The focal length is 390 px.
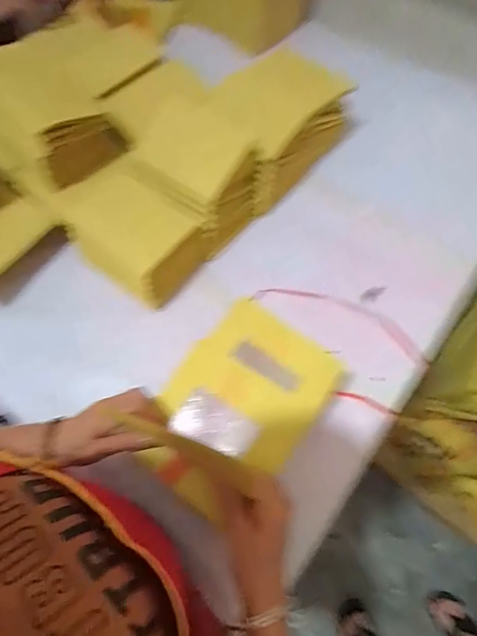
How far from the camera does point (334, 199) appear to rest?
0.559 m

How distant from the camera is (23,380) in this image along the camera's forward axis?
0.655 meters

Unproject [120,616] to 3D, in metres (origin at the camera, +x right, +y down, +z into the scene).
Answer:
(-0.064, 0.163, 0.218)

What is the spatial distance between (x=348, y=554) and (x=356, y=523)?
9.2 centimetres

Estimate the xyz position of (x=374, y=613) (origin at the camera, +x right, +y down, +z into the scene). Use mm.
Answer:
(407, 881, 1201)

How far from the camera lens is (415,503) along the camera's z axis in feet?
4.223

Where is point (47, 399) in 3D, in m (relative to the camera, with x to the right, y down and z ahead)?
(-0.333, 0.142, 0.688)

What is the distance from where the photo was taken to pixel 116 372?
0.687 meters

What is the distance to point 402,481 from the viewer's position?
127.5cm

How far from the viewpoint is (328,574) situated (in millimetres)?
1236

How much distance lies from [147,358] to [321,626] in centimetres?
104.3

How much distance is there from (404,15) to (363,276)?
1.637ft

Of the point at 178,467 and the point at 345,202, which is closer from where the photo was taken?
the point at 178,467

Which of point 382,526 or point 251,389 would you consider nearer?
point 251,389

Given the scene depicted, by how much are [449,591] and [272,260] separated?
1230mm

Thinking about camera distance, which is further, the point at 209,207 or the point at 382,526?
the point at 382,526

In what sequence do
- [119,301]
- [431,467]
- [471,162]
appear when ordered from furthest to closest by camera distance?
[431,467] → [471,162] → [119,301]

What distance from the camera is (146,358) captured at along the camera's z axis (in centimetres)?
68.8

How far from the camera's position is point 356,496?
51.42 inches

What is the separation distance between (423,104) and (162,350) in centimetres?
68.4

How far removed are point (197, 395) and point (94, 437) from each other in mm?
120

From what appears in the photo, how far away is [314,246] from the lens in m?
0.622

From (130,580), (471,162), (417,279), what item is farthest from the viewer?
(471,162)
